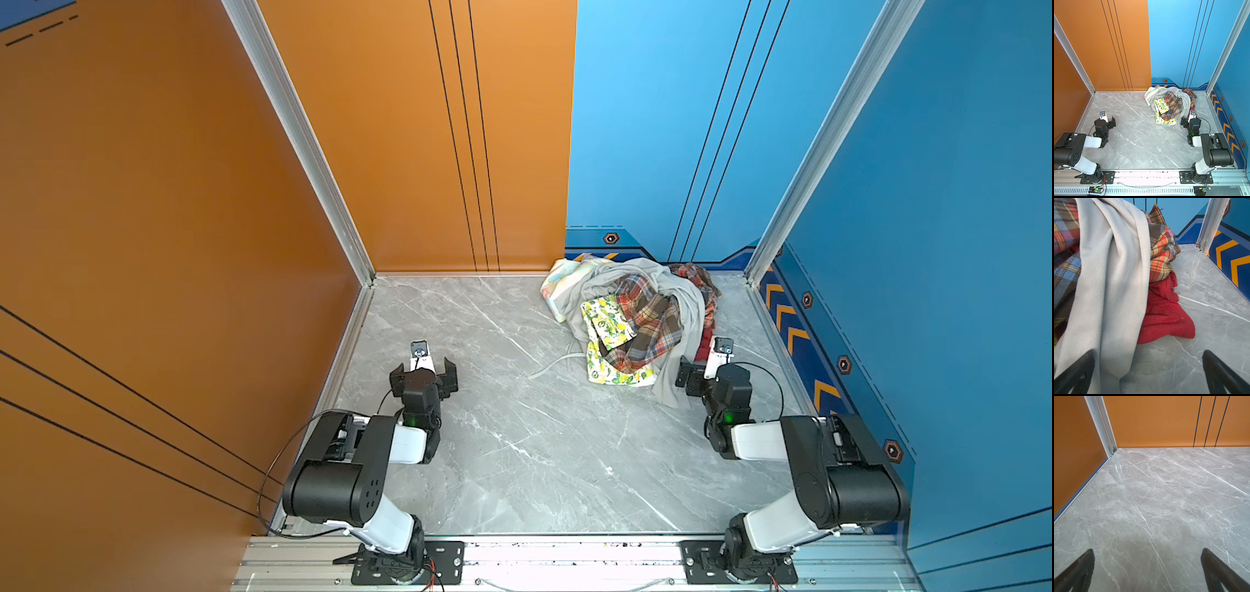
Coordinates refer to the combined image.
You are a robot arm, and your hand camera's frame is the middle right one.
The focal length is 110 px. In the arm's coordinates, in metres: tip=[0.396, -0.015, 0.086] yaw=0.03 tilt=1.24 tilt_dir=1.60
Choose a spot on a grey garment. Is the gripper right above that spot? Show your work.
Grey garment: pixel (1113, 283)
Spot straight below the gripper: (1147, 374)
Gap right in the image ≈ -0.033 m
Gap up in the image ≈ 0.052 m
Image right, in the arm's axes = (cos(yaw), sin(yaw)) = (cos(0.03), sin(0.03)) = (1.000, 0.030)
Image up, in the arm's axes = (-sin(yaw), cos(yaw)) = (-0.030, 1.000)
Move = gap right · image right + gap up · image up = -0.033 · (1.000, 0.030) + 0.052 · (-0.030, 1.000) = (-0.035, 0.051) m
Goal = tip + move = (0.396, -0.015) + (-0.035, 0.051) = (0.361, 0.036) m
Length of the move = √((-0.035)² + 0.051²) = 0.062 m
Lined up (within 0.02 m)? 0.062 ≥ 0.02, so no
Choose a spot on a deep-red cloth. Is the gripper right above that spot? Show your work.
Deep-red cloth: pixel (1164, 316)
Spot straight below the gripper: (1147, 374)
Gap right in the image ≈ 0.027 m
Gap up in the image ≈ 0.064 m
Image right, in the arm's axes = (cos(yaw), sin(yaw)) = (cos(0.03), sin(0.03)) = (1.000, 0.030)
Image up, in the arm's axes = (-sin(yaw), cos(yaw)) = (-0.030, 1.000)
Move = gap right · image right + gap up · image up = 0.027 · (1.000, 0.030) + 0.064 · (-0.030, 1.000) = (0.025, 0.065) m
Goal = tip + move = (0.396, -0.015) + (0.025, 0.065) = (0.421, 0.050) m
Length of the move = √(0.025² + 0.065²) = 0.070 m
Lined up (within 0.02 m)? 0.070 ≥ 0.02, so no
